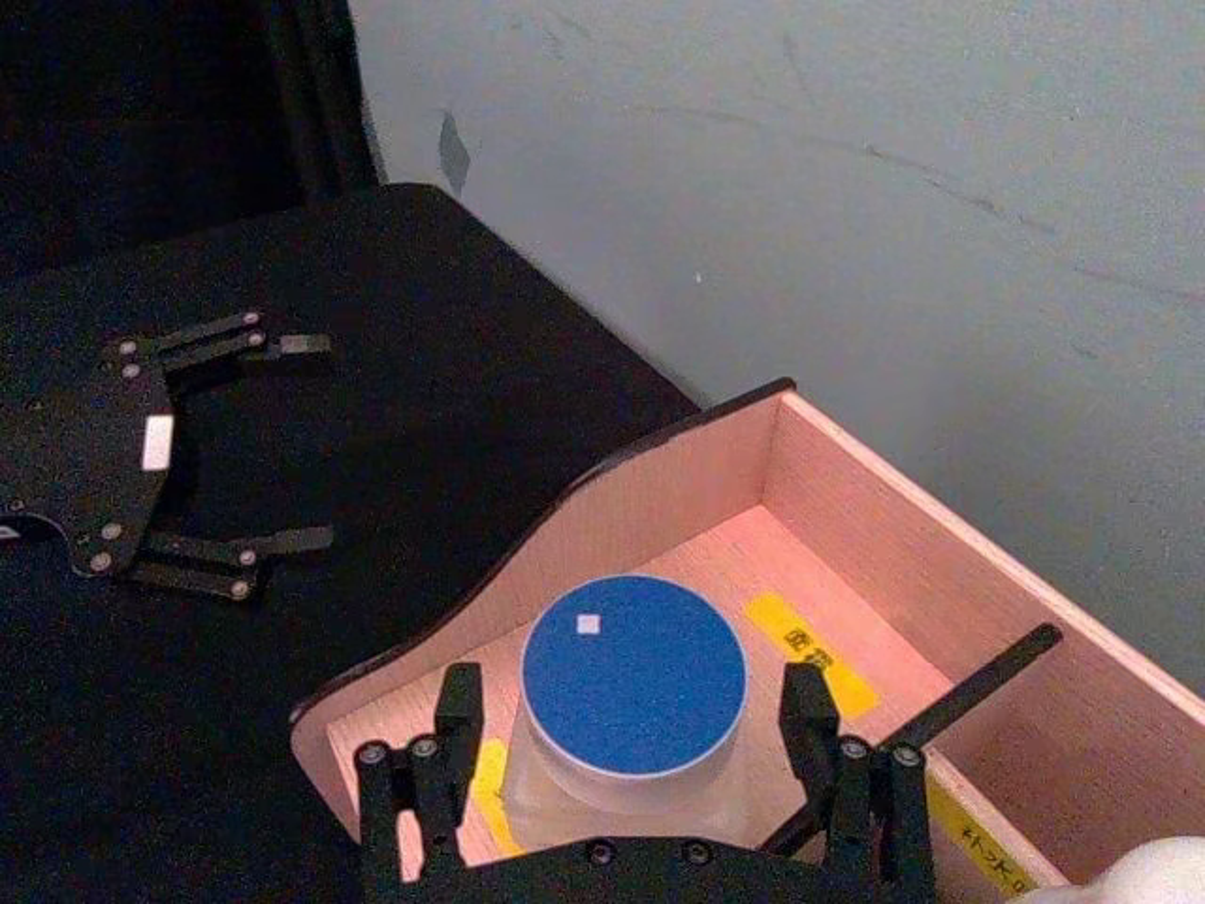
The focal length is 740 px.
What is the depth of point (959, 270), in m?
0.281
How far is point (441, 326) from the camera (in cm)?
53.6
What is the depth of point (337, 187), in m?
0.827
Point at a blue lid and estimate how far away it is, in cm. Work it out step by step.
Location: (633, 667)
Endpoints: (522, 676), (744, 676)
Apparent size = 744 - 522 = 222 px
Actual size: about 5.0 cm
Distance from the camera = focal length * actual size / apparent size = 740 * 5.0 / 222 = 16.7 cm
